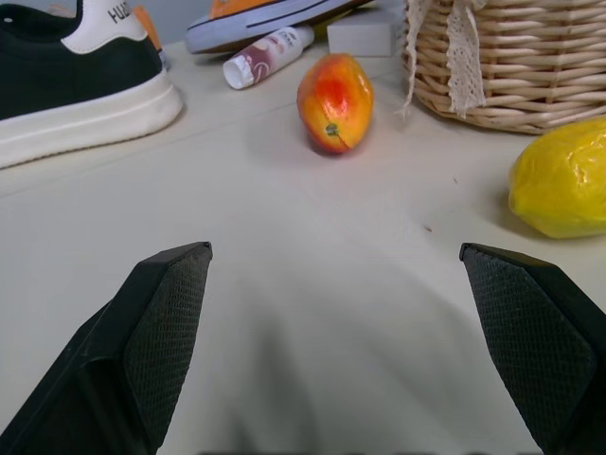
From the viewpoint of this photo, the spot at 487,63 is 22.7 cm away.
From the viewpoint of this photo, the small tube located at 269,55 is 39.1 cm away.
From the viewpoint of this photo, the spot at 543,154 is 15.9 cm away.
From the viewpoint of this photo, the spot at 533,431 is 7.1 cm away.
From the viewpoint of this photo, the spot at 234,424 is 12.9 cm away.
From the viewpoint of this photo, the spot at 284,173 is 25.5 cm away.
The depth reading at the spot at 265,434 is 12.5 cm.
